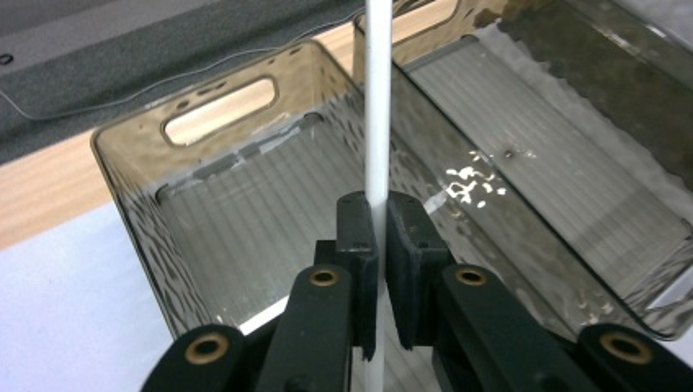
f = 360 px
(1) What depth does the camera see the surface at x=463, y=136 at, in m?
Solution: 0.210 m
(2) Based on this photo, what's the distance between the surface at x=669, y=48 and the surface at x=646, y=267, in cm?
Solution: 15.6 cm
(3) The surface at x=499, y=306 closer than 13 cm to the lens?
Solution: yes
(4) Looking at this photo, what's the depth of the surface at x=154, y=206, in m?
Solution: 0.254 m
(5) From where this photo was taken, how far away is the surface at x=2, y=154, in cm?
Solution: 103.9 cm
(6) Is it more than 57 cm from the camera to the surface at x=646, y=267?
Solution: no
